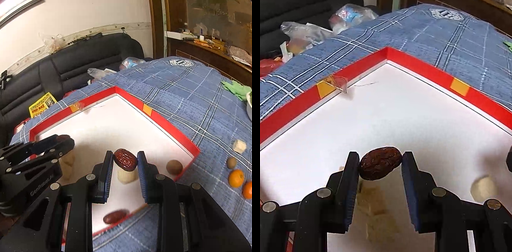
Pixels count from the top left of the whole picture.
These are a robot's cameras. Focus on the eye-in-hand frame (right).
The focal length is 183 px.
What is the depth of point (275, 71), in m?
0.248
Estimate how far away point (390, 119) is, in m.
0.207
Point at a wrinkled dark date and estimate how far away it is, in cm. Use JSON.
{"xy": [379, 166], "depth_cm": 11.3}
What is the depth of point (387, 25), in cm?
39.3
